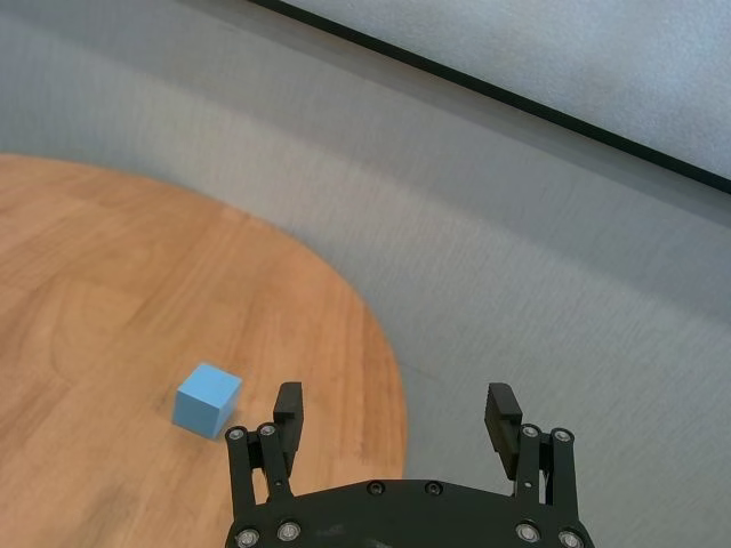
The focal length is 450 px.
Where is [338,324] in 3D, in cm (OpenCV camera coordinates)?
(-2.6, 4.7, 44.6)

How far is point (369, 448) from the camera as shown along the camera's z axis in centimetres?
32.7

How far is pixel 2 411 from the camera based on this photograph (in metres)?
0.259

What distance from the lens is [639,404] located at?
0.557m

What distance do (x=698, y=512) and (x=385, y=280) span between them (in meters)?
0.520

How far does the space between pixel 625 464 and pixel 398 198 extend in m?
0.465

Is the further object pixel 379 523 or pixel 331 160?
pixel 331 160

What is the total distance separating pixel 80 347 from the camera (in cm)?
31.7

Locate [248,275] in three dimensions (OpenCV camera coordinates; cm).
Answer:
(-12.1, -0.1, 46.8)

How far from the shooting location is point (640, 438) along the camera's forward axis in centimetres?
57.5

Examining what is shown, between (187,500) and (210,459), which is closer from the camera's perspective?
(187,500)

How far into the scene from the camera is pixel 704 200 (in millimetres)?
451

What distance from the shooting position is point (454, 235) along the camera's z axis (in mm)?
534

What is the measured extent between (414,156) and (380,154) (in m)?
0.039

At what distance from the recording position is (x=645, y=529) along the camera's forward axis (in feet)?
2.057

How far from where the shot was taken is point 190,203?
563 mm

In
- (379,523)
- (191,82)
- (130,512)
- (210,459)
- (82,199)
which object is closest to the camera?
(379,523)

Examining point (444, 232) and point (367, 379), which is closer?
point (367, 379)

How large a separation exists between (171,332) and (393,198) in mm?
292

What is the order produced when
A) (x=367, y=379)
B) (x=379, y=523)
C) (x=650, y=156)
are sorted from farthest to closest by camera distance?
(x=650, y=156) → (x=367, y=379) → (x=379, y=523)

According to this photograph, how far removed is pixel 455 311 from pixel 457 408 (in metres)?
0.151

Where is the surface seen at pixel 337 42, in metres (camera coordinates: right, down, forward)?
(-0.030, -0.252, 0.483)

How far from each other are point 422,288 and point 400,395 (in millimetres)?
210
